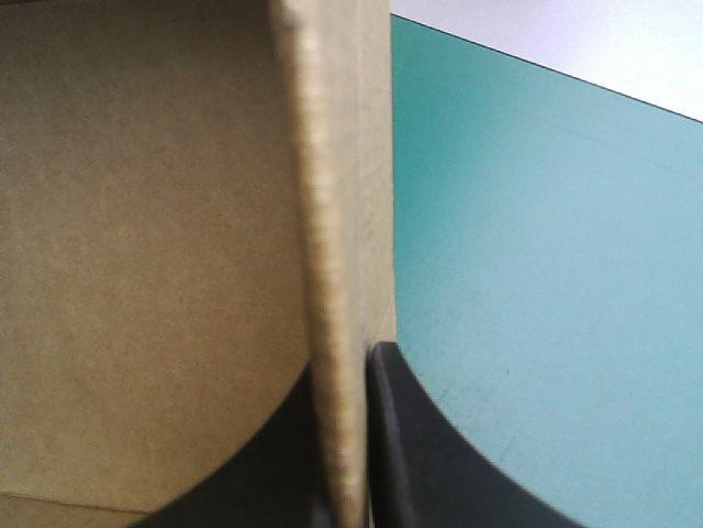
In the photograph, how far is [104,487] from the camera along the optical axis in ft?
0.58

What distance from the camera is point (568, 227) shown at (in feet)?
1.27

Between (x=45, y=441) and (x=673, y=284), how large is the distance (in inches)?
14.27

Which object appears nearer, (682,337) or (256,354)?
(256,354)

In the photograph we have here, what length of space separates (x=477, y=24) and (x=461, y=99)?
0.09 meters

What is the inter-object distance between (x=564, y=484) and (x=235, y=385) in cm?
23.5

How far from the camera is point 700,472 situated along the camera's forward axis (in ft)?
1.01

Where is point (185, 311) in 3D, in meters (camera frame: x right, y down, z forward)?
(-0.048, 0.022, 0.160)

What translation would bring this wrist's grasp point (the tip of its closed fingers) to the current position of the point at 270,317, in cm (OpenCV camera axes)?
(-2.4, -0.9, 3.4)

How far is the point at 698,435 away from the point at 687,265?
11.0 centimetres

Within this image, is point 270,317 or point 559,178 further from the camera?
point 559,178

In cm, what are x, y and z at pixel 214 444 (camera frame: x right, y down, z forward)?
(-4.2, 6.5, 17.1)

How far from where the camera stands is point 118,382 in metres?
0.17

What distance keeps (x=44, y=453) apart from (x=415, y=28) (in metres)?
0.43

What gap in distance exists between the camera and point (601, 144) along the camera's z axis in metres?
0.42

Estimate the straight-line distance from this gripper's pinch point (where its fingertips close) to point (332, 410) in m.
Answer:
0.04

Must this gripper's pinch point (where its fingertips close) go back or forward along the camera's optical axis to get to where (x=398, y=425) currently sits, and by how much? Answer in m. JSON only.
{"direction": "back", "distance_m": 0.038}

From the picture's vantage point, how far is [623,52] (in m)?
0.46

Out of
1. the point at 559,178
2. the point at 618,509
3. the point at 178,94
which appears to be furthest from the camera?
the point at 559,178

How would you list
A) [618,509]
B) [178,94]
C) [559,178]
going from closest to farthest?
[178,94], [618,509], [559,178]

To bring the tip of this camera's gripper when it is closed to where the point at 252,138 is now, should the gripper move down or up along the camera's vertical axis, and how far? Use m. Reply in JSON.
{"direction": "up", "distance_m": 0.059}

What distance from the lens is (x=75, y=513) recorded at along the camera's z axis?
0.590ft

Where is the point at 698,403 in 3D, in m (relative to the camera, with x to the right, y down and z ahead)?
(0.206, 0.098, 0.325)

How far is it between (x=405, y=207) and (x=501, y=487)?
1.123 feet

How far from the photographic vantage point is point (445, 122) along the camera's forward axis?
0.44 meters

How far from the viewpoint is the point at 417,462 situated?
74mm

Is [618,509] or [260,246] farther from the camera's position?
[618,509]
